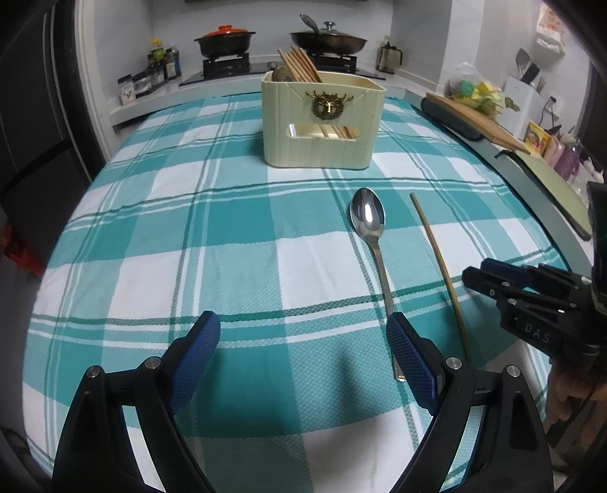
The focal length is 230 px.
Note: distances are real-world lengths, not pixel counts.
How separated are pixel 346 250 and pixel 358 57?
1.325 meters

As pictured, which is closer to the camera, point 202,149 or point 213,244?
point 213,244

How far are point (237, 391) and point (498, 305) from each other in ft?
0.682

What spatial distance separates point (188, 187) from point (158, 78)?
0.855m

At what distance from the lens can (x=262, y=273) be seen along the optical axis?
20.7 cm

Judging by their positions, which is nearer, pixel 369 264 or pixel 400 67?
pixel 369 264

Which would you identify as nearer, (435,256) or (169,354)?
(169,354)

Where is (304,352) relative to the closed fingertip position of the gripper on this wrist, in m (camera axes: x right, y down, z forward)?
(0.002, 0.042, 0.034)

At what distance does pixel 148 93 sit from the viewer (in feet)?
1.883

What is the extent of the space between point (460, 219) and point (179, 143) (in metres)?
0.503

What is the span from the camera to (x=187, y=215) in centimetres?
25.2

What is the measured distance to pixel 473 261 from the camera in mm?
226

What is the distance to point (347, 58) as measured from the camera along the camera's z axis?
725 millimetres

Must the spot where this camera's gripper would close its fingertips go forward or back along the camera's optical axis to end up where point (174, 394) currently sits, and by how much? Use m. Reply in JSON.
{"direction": "back", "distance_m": 0.070}

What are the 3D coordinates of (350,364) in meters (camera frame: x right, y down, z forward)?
(0.037, 0.085, 0.159)

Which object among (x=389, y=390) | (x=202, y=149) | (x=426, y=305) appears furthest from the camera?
(x=202, y=149)

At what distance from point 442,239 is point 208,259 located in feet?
0.861

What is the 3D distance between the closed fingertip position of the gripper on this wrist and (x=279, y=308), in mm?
60

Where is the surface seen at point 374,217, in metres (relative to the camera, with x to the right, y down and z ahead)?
(0.077, -0.036, 0.239)

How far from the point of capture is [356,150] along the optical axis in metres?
0.300

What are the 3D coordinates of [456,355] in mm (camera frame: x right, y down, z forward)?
(137, 92, 158)

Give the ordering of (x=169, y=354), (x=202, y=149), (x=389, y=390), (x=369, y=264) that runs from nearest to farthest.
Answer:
1. (x=169, y=354)
2. (x=389, y=390)
3. (x=369, y=264)
4. (x=202, y=149)

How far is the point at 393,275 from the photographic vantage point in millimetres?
212

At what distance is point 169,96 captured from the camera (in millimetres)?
521

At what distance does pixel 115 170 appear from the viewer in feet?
1.089

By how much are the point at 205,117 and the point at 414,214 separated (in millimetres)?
509

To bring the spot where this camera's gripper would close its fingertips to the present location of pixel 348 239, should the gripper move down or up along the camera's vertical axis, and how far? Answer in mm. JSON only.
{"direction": "up", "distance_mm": 47}
